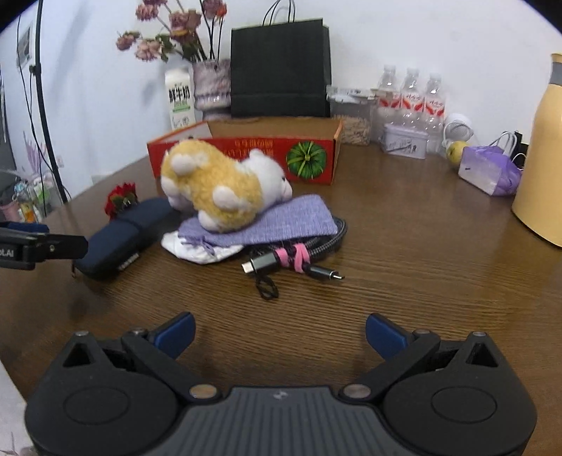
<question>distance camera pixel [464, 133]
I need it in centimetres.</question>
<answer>Approx. 51.4 cm.</answer>
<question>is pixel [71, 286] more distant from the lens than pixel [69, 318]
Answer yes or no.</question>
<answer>Yes.</answer>
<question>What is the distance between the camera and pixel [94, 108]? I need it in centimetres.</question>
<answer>Approx. 90.7 cm.</answer>
